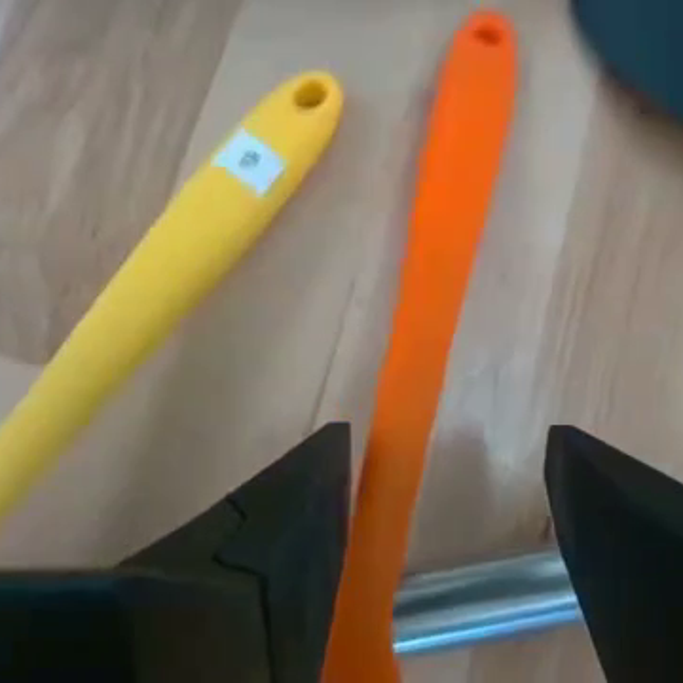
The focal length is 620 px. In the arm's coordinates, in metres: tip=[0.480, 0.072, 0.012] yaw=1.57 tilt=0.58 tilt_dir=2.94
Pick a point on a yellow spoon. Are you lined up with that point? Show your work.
Yellow spoon: pixel (147, 295)
Spot straight below the gripper: (437, 450)
Gap right in the image ≈ -0.055 m
Gap up in the image ≈ 0.027 m
Image right, in the arm's axes = (cos(yaw), sin(yaw)) = (cos(1.57), sin(1.57)) = (0.001, 1.000)
Image up, in the arm's axes = (-sin(yaw), cos(yaw)) = (-1.000, 0.001)
Move = gap right · image right + gap up · image up = -0.055 · (0.001, 1.000) + 0.027 · (-1.000, 0.001) = (-0.027, -0.055) m
Goal = tip + move = (0.480, 0.072) + (-0.027, -0.055) = (0.453, 0.017) m
Length of the move = √((-0.027)² + (-0.055)²) = 0.061 m
Lined up (within 0.02 m)? 0.061 ≥ 0.02, so no
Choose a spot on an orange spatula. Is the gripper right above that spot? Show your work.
Orange spatula: pixel (422, 323)
Spot straight below the gripper: (437, 450)
Gap right in the image ≈ -0.003 m
Gap up in the image ≈ 0.025 m
Image right, in the arm's axes = (cos(yaw), sin(yaw)) = (cos(1.57), sin(1.57)) = (0.001, 1.000)
Image up, in the arm's axes = (-sin(yaw), cos(yaw)) = (-1.000, 0.001)
Move = gap right · image right + gap up · image up = -0.003 · (0.001, 1.000) + 0.025 · (-1.000, 0.001) = (-0.025, -0.003) m
Goal = tip + move = (0.480, 0.072) + (-0.025, -0.003) = (0.455, 0.069) m
Length of the move = √((-0.025)² + (-0.003)²) = 0.025 m
Lined up (within 0.02 m)? 0.025 ≥ 0.02, so no
